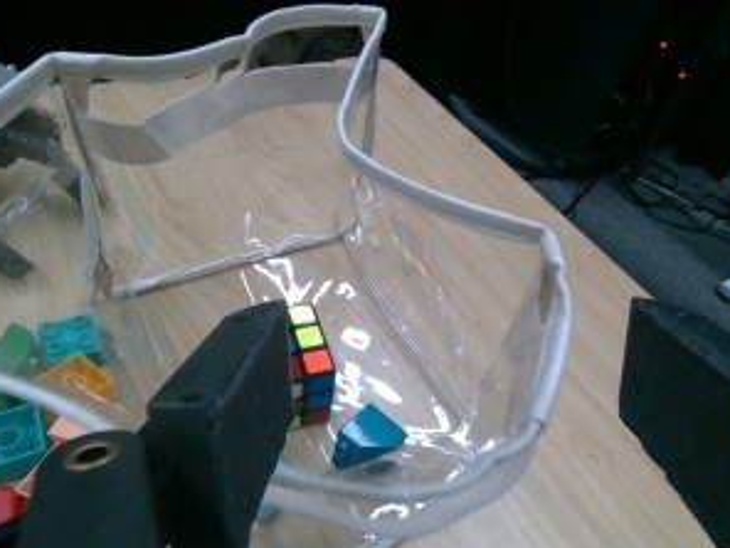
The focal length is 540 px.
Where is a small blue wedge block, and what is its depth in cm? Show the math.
Location: (371, 435)
Edge pixels: (334, 465), (391, 419)
Size in the image = √((391 - 334)² + (465 - 419)²) = 73 px
Real size ≈ 4.4 cm
Depth = focal length · real size / size in the image = 540 · 4.4 / 73 = 32.5 cm
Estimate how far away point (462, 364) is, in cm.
40.5
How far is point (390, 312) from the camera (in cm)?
42.5
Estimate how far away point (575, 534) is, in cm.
33.6
